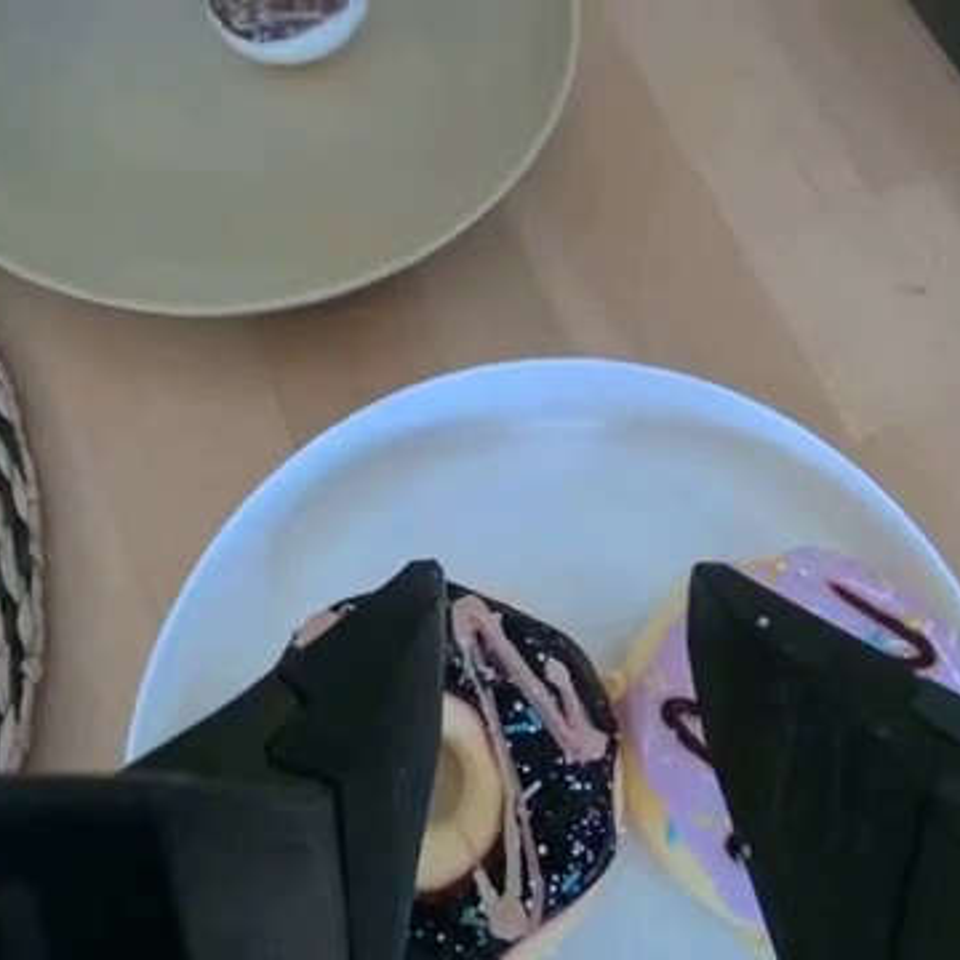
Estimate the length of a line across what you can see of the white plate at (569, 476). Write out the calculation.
Real size ~ 16.7 cm
Edge pixels: (199, 566), (918, 529)
Size in pixels = sqrt((918 - 199)**2 + (566 - 529)**2) = 720 px
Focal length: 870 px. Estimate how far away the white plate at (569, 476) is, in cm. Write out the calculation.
Depth = focal length * real size / size in pixels = 870 * 16.7 / 720 = 20.2 cm
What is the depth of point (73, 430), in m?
0.224
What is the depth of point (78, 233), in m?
0.234
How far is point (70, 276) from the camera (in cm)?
22.0
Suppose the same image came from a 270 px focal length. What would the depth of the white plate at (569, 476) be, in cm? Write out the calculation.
Depth = focal length * real size / size in pixels = 270 * 16.7 / 720 = 6.3 cm
